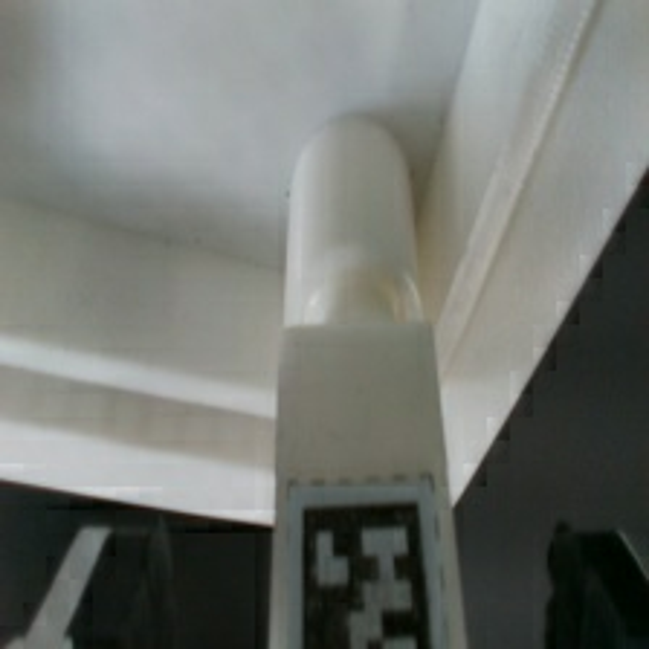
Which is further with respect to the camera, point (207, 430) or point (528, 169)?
point (207, 430)

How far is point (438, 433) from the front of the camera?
83mm

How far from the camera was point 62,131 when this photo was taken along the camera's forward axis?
4.60 inches

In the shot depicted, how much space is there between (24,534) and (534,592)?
0.267m

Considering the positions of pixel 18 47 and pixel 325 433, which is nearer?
pixel 325 433

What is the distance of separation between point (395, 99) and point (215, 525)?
152 millimetres

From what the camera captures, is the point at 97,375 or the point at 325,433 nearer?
the point at 325,433

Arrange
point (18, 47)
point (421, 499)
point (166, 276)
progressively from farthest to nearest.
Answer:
1. point (166, 276)
2. point (18, 47)
3. point (421, 499)

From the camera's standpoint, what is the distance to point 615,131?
0.086 meters

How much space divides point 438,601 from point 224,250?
86 mm

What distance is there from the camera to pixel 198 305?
12.7 centimetres

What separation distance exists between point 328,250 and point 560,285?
0.053 metres

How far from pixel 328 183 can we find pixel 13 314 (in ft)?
0.266

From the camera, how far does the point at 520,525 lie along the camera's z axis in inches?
8.73

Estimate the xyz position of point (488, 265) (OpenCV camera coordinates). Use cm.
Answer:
(3.6, -0.7, 10.3)

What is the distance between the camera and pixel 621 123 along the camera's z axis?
86mm

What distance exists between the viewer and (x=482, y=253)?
4.00 inches

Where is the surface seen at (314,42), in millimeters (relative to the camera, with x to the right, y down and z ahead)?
(-3, -37, 107)

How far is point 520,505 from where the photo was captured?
0.213 meters

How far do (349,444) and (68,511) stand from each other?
0.599 feet

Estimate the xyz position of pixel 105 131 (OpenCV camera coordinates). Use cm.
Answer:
(-5.7, -2.7, 11.7)

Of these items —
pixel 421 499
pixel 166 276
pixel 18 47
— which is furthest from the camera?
pixel 166 276

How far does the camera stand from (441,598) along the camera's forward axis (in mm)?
73
